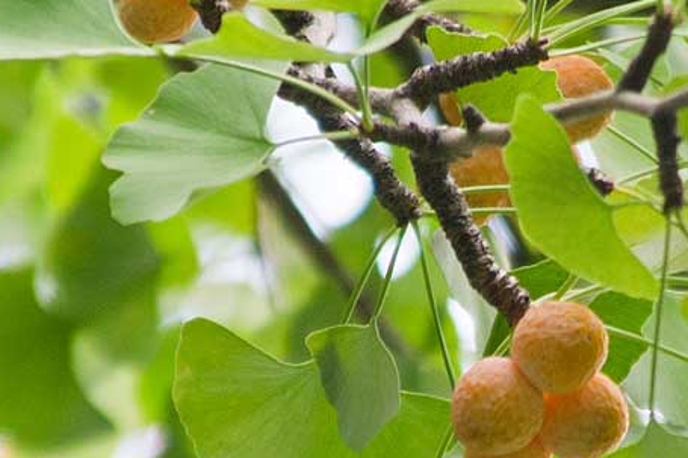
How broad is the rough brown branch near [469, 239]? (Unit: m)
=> Something like 0.008 m.
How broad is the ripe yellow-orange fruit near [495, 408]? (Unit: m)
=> Something like 0.024 m.
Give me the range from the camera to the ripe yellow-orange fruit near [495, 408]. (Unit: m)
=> It's 0.539 m away.
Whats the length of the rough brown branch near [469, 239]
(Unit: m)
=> My estimate is 0.049 m.
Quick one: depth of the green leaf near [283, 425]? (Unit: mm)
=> It's about 609 mm away.
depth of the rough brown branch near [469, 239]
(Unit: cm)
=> Looks like 57.6 cm.
